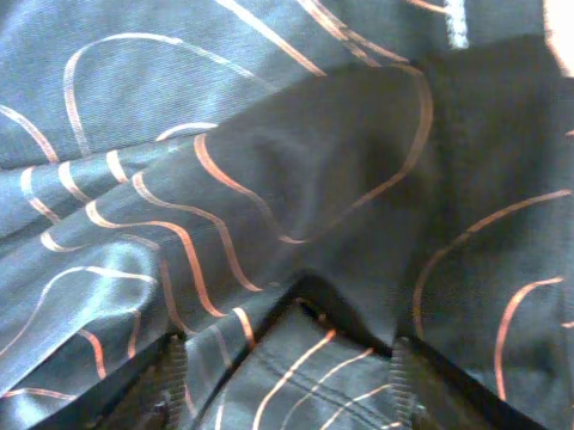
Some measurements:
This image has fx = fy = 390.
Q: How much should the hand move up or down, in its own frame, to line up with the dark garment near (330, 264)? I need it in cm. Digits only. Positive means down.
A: -2.2
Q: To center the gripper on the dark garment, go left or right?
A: right
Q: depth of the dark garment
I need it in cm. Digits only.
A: 9.1
